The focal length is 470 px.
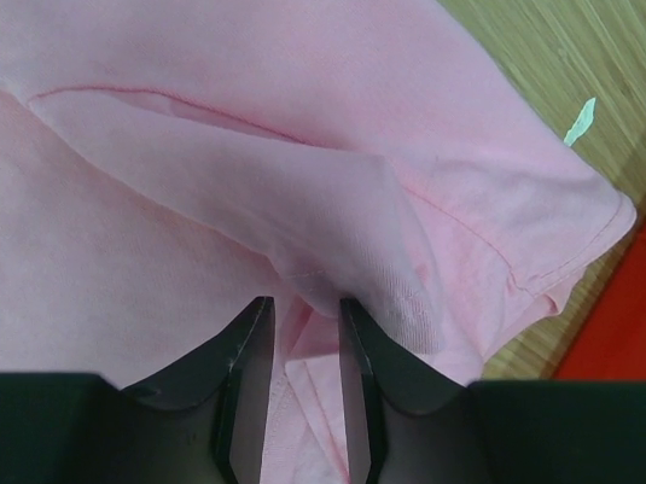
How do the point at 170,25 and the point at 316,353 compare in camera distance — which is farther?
the point at 316,353

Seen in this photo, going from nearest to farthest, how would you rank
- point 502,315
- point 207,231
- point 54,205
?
point 54,205, point 207,231, point 502,315

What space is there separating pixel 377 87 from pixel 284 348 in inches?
3.79

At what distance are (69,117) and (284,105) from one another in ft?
0.201

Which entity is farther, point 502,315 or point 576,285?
point 576,285

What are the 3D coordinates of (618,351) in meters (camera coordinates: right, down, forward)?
(0.144, 0.054, 0.231)

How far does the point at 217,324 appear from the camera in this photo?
158mm

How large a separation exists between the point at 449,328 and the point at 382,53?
10.5cm

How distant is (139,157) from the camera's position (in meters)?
0.126

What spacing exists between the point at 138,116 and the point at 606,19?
20.3 cm

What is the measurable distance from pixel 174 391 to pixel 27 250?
0.081 metres

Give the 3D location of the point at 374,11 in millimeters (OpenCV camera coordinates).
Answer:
(16, -73, 151)

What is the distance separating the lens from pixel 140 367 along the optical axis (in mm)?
149

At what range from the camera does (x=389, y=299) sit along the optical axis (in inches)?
5.59

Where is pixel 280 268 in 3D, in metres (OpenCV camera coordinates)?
(-0.014, 0.009, 0.152)

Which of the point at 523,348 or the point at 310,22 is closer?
the point at 310,22

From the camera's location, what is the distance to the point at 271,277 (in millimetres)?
163

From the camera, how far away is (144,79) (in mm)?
128

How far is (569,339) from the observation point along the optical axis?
25.4cm

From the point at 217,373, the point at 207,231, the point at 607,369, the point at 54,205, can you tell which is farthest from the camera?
the point at 607,369

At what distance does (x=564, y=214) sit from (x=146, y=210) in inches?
6.28

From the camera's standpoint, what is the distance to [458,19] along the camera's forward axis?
0.174 m

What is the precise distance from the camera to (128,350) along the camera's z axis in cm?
14.6
